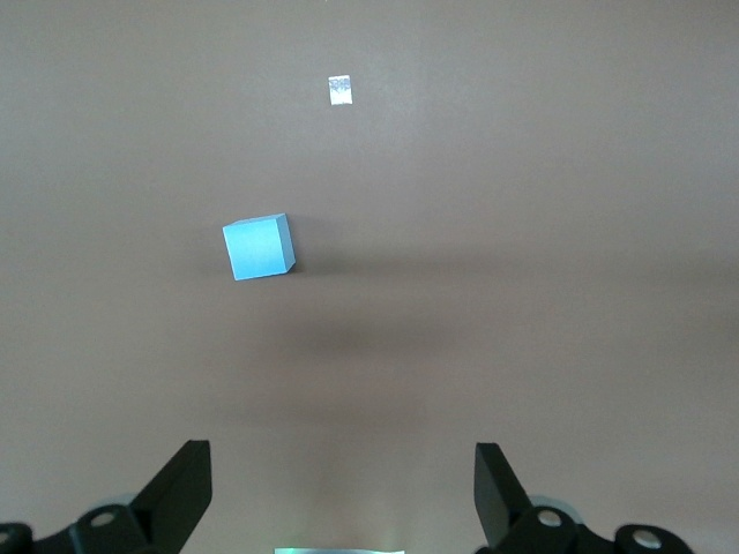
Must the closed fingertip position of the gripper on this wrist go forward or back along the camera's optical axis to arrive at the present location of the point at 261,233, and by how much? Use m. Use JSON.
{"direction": "forward", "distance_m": 0.322}

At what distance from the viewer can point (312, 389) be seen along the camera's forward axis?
600 mm

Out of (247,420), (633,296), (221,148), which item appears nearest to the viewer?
(221,148)

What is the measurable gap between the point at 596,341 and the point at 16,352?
0.764 meters

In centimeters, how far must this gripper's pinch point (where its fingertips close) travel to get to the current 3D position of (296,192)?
41.6

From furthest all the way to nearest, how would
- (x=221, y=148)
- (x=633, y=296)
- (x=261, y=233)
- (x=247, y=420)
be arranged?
(x=247, y=420) → (x=633, y=296) → (x=221, y=148) → (x=261, y=233)

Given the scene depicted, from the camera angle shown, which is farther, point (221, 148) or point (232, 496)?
point (232, 496)

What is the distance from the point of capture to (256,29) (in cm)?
48.9

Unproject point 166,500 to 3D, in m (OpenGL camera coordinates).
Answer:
(-0.054, -0.058, -0.117)

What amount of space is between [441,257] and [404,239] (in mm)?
52

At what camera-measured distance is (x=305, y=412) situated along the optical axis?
0.609 m

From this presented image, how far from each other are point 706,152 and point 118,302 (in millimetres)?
742

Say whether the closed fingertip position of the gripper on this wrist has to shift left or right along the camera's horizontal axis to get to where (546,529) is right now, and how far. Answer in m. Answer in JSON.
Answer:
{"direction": "right", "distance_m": 0.050}

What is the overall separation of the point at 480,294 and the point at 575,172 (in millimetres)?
183

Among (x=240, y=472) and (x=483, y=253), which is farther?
(x=240, y=472)

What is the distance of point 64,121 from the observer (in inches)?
20.25

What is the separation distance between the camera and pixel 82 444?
62.3 centimetres

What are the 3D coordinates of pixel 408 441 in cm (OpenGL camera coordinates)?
(4.9, -22.2, -62.1)

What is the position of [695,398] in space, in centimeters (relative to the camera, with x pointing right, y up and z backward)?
(43.9, -15.9, -60.4)

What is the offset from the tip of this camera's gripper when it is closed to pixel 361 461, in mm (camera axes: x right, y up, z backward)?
(-5, -190, -464)

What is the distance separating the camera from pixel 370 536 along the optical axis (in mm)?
663

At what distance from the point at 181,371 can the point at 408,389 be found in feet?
0.994

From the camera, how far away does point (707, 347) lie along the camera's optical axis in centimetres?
58.5

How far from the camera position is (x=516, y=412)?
609 mm

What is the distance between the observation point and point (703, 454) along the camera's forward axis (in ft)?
2.054

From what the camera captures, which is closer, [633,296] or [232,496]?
[633,296]

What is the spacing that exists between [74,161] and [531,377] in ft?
2.071
